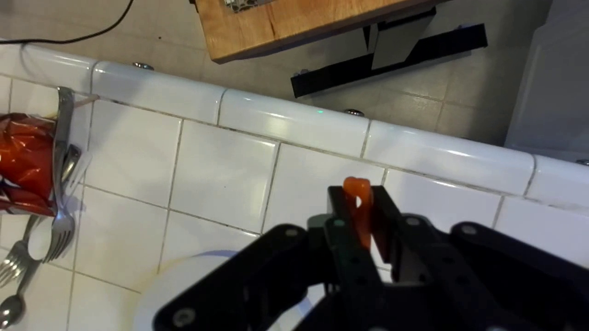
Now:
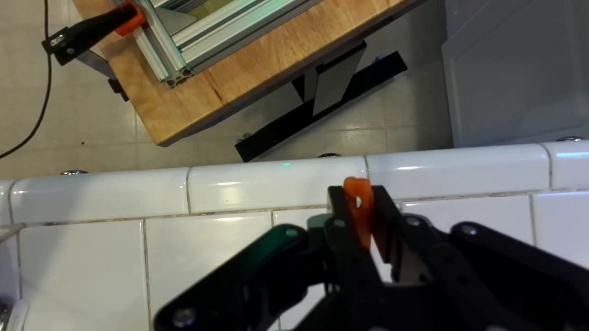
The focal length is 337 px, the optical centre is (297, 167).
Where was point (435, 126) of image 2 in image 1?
[497, 114]
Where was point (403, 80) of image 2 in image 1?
[480, 57]
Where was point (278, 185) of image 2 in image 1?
[291, 123]
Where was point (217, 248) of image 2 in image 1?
[231, 158]
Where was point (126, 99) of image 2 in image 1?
[197, 11]
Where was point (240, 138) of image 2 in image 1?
[298, 72]
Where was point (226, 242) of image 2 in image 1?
[239, 155]
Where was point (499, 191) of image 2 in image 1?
[475, 184]
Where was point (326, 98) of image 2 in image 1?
[386, 55]
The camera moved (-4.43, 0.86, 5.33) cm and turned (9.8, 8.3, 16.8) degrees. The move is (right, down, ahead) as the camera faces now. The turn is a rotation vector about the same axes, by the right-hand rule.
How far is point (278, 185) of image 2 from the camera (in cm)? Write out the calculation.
Match in image 1: (291, 123)
Lens distortion: small
With the camera's turn undone = (291, 123) rotated by (-9.8, -8.3, -16.8) degrees = (238, 191)
Shift in x = 238 − 278 = -40 px
Pixels from centre = 238 − 297 = -59 px
Depth = (focal length × move right − pixels from centre × move ahead) / shift = (337 × (-4.43) − (-59) × 5.33) / (-40) = (-1492.91 − (-314.47)) / (-40) = -1178.44 / (-40) = 29.5 cm
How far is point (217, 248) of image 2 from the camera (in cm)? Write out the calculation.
Match in image 1: (231, 158)
Lens distortion: small
With the camera's turn undone = (231, 158) rotated by (-9.8, -8.3, -16.8) degrees = (187, 244)
Shift in x = 187 − 217 = -30 px
Pixels from centre = 187 − 297 = -110 px
Depth = (focal length × move right − pixels from centre × move ahead) / shift = (337 × (-4.43) − (-110) × 5.33) / (-30) = (-1492.91 − (-586.3)) / (-30) = -906.61 / (-30) = 30.2 cm
